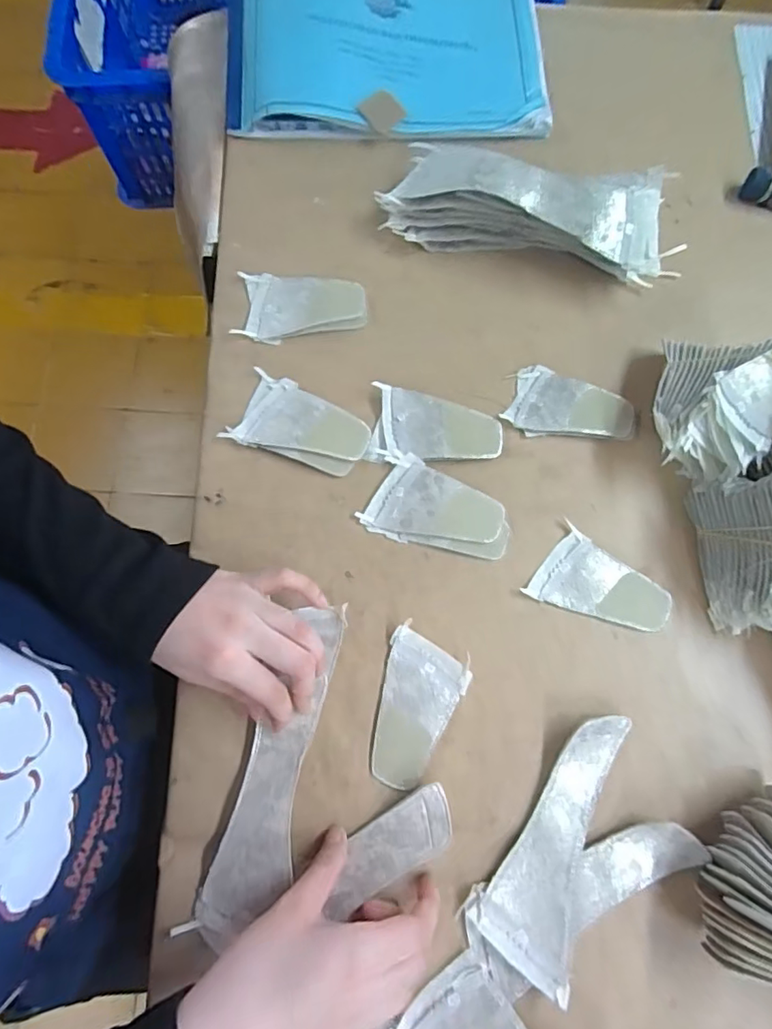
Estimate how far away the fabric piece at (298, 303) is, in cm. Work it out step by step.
Endpoints: (248, 308), (367, 316)
True size ≈ 9.9 cm
Size in pixels = √((367 - 248)² + (316 - 308)²) = 119 px
Focal length ≈ 540 px
Distance = focal length × true size / size in pixels = 540 × 9.9 / 119 = 44.9 cm
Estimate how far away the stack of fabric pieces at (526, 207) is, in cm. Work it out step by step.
Endpoints: (374, 195), (659, 234)
True size ≈ 23.7 cm
Size in pixels = √((659 - 374)² + (234 - 195)²) = 288 px
Distance = focal length × true size / size in pixels = 540 × 23.7 / 288 = 44.4 cm
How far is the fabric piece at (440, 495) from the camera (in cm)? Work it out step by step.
Endpoints: (382, 482), (494, 541)
True size ≈ 9.6 cm
Size in pixels = √((494 - 382)² + (541 - 482)²) = 127 px
Distance = focal length × true size / size in pixels = 540 × 9.6 / 127 = 40.8 cm
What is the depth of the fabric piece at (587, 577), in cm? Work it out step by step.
Endpoints: (550, 552), (662, 629)
True size ≈ 10.0 cm
Size in pixels = √((662 - 550)² + (629 - 552)²) = 136 px
Distance = focal length × true size / size in pixels = 540 × 10.0 / 136 = 39.7 cm
